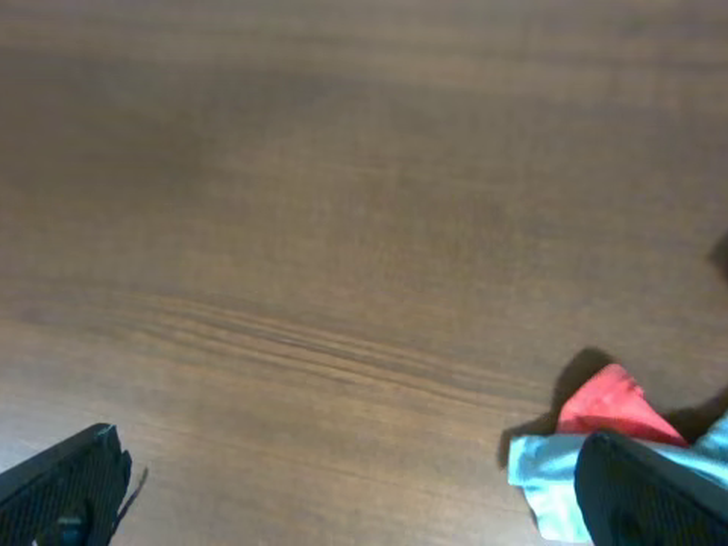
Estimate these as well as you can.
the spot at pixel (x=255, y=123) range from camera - 461 millimeters
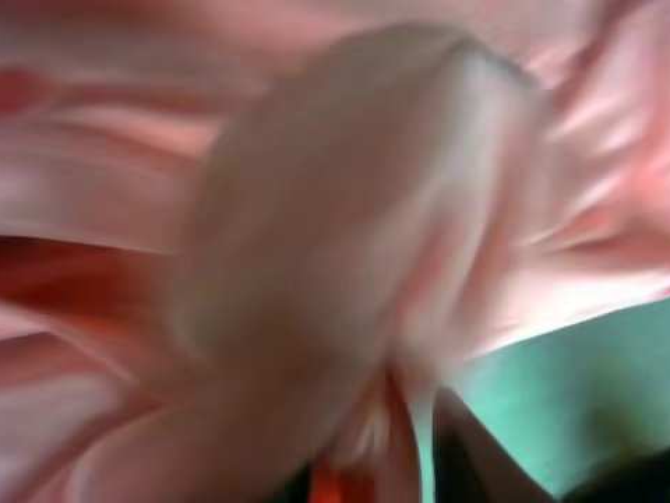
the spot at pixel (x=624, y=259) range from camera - 191 millimeters
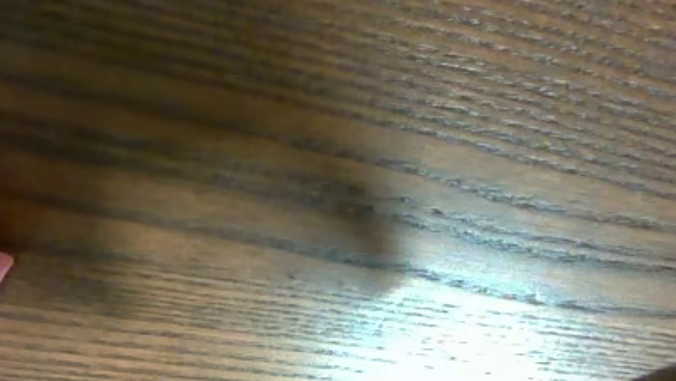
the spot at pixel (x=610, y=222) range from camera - 119 millimeters
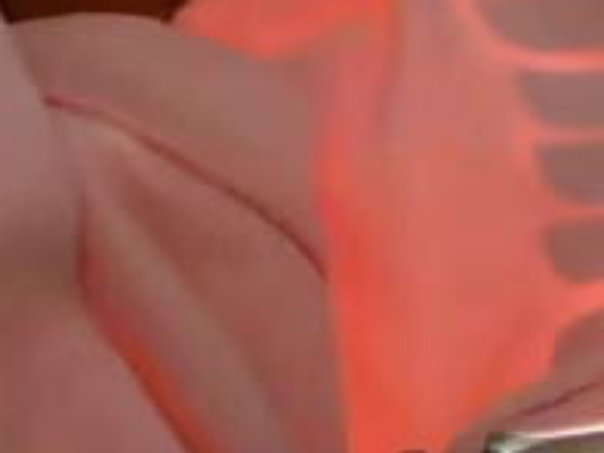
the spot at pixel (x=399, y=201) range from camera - 170 millimeters
